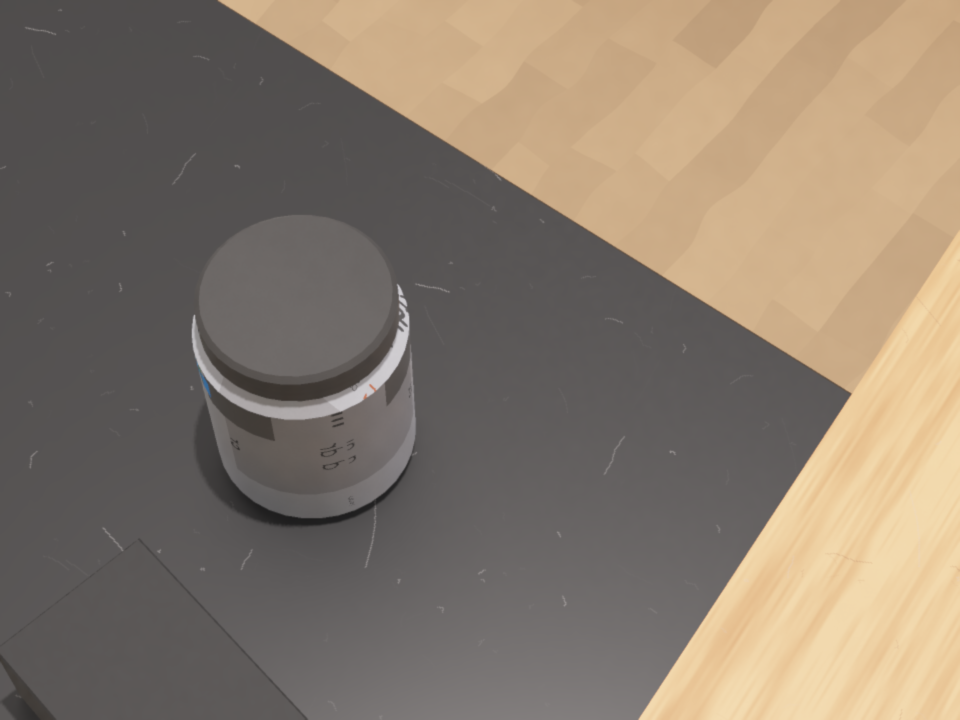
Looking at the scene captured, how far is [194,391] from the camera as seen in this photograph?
2.372 feet

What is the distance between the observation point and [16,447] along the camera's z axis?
2.328 feet

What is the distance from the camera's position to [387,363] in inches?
24.90

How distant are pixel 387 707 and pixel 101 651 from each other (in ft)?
0.342

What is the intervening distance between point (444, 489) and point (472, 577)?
3.9cm

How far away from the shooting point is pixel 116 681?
0.614 m

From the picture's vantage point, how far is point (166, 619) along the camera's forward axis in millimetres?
626

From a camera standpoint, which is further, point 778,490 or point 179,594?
point 778,490

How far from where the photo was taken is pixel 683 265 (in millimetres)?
1682

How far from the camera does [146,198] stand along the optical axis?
77.4 cm

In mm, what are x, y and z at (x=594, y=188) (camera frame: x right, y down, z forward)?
(109, -163, 1729)

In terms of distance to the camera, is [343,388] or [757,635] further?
[757,635]

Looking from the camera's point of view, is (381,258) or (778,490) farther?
(778,490)

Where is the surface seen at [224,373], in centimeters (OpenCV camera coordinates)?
(-8.7, 0.5, 62.2)

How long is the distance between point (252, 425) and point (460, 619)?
10.9cm

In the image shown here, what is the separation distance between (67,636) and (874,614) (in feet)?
0.952

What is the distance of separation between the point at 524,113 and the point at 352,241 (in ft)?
3.803

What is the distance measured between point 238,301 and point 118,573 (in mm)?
104

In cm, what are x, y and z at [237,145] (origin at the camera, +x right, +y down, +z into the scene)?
(-10.5, -9.3, 78.9)

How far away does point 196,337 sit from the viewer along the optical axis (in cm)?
63.9

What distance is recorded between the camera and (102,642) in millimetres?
621
